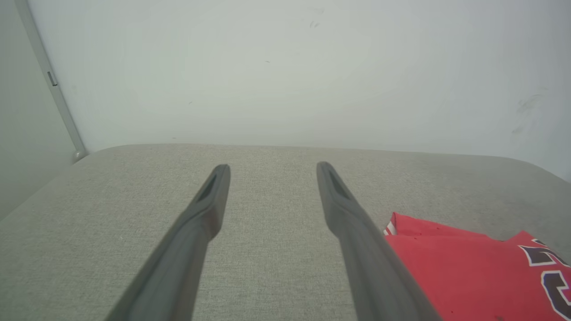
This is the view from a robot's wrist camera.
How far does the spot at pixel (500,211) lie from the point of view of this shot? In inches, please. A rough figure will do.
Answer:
Maybe 14 inches.
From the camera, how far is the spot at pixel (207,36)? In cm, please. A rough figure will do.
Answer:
Looks like 51 centimeters.
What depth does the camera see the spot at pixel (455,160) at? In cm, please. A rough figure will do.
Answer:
50 centimeters.
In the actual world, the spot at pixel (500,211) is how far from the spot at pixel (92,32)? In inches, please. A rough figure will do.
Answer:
The distance is about 36 inches.
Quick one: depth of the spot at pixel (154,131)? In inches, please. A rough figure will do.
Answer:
I'd estimate 25 inches.
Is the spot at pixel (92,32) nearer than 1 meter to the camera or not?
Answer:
Yes
